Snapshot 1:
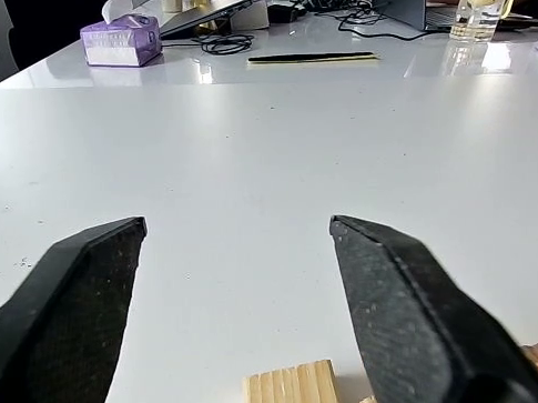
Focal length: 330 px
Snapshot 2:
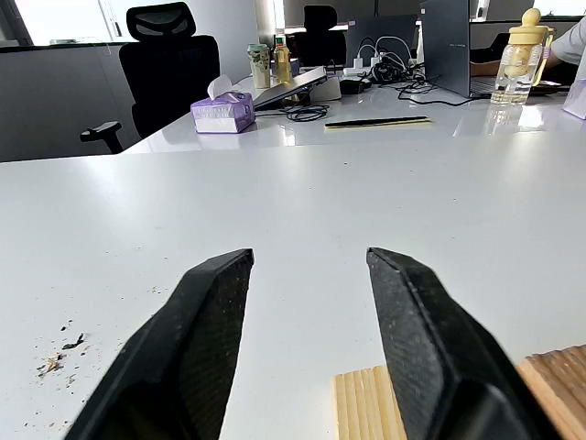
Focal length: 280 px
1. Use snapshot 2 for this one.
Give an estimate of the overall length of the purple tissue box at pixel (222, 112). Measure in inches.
5.7 inches
